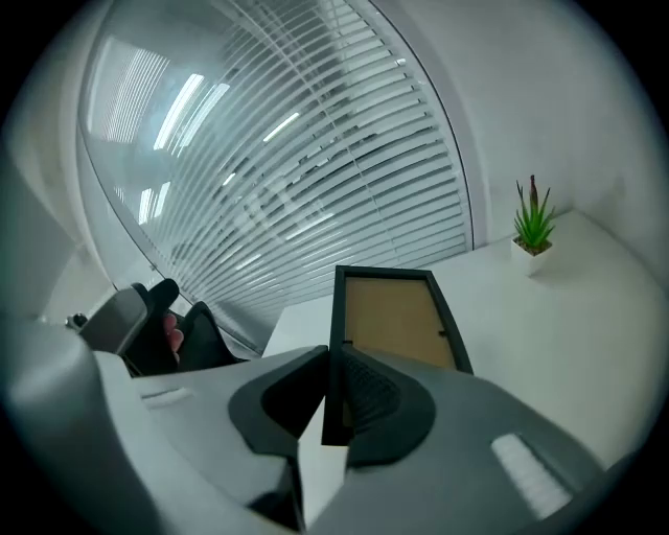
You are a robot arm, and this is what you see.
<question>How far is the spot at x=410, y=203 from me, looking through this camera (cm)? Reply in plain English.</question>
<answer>The camera sees the spot at x=410, y=203 at a depth of 25.9 cm.</answer>
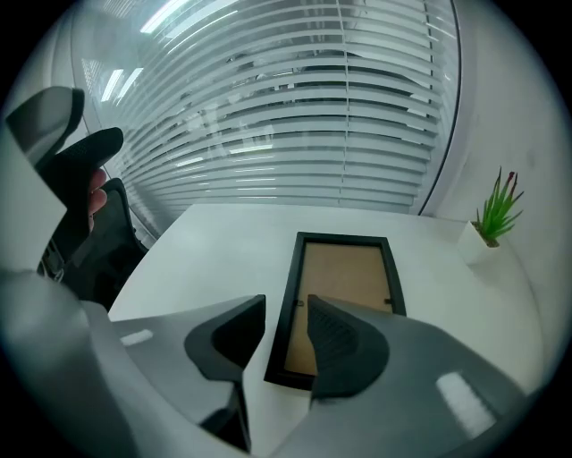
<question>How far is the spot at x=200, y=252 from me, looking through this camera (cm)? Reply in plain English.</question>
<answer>The camera sees the spot at x=200, y=252 at a depth of 19.9 cm.</answer>
